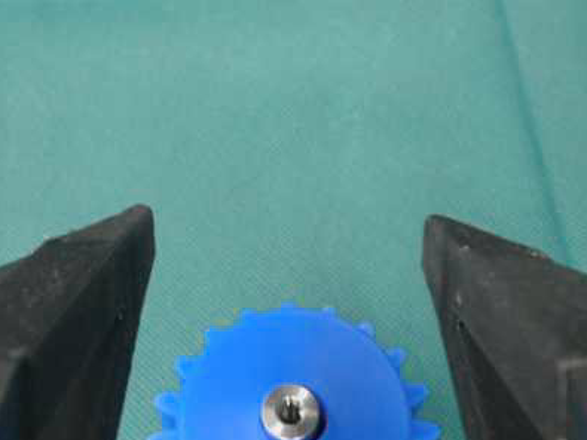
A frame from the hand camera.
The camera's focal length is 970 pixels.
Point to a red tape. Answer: I'd need a view that shows the red tape, and this one doesn't.
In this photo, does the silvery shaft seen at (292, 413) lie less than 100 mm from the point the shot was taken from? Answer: No
